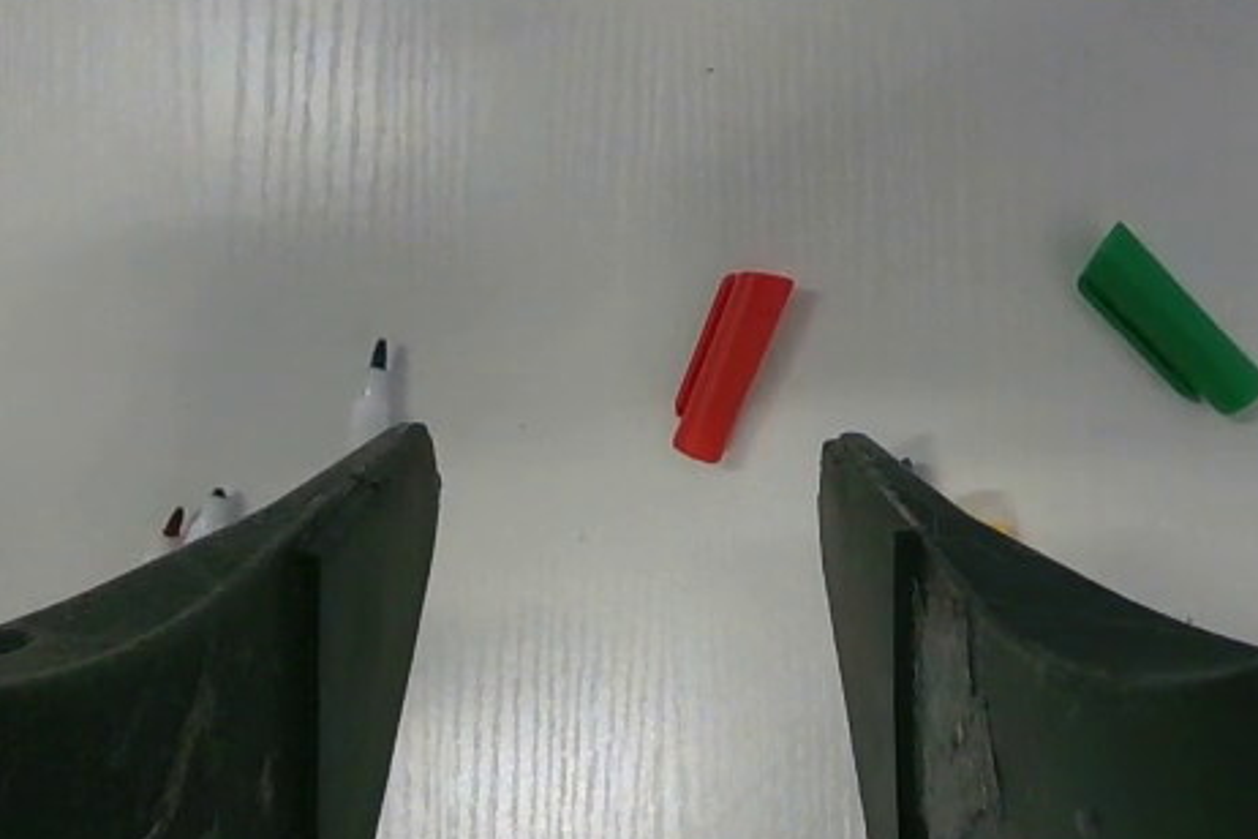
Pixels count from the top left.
Q: A hand sweeping in sideways from the right side of the frame would come level with which one first, the green cap at pixel (1172, 317) or the red cap at pixel (728, 363)?
A: the green cap
Q: Camera's view: is rightward or leftward the way to push the green cap at pixel (1172, 317) so it ends up touching the red cap at pixel (728, 363)?
A: leftward
